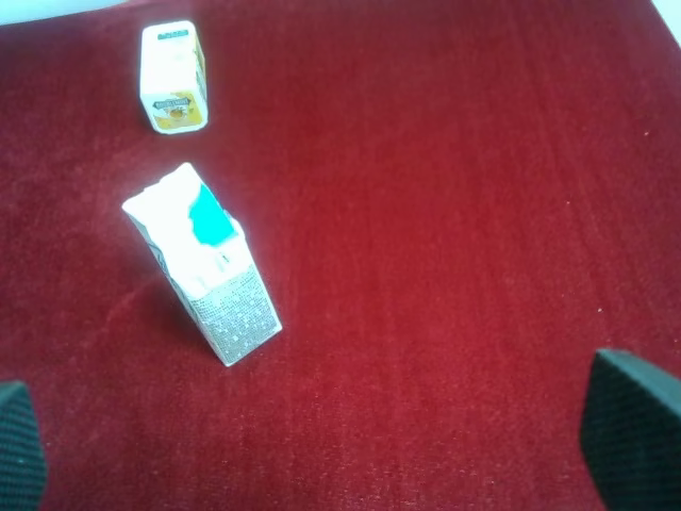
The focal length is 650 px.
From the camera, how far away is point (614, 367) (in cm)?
10.7

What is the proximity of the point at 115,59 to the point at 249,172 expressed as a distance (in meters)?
0.19

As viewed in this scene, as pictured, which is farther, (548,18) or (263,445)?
(548,18)

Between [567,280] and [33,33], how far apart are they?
1.699ft

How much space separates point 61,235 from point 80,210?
2.4cm

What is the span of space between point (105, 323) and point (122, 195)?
10.7cm

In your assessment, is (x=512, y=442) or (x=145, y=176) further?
(x=145, y=176)

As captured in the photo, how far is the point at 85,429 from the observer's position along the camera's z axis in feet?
1.26

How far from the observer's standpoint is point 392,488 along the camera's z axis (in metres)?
0.35

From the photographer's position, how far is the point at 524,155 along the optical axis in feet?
1.54

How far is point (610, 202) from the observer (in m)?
0.44

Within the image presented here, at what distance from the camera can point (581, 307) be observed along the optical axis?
39.9 cm

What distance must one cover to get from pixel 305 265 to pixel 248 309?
0.08 meters

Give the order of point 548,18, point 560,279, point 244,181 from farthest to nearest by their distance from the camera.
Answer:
point 548,18 → point 244,181 → point 560,279

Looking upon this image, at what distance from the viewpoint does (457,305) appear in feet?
1.33

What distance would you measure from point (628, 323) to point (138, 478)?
0.30 metres

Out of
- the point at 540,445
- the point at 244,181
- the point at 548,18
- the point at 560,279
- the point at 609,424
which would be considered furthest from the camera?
the point at 548,18

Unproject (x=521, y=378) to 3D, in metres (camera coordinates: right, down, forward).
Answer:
(0.101, 0.063, 0.378)

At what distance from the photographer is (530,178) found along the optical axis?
1.498 feet

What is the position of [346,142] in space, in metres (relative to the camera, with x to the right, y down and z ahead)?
(-0.001, -0.095, 0.491)

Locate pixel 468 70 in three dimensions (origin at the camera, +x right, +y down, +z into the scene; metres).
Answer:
(0.097, -0.158, 0.524)

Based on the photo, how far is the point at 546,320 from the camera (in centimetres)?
39.6

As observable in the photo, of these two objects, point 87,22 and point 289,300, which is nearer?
point 289,300
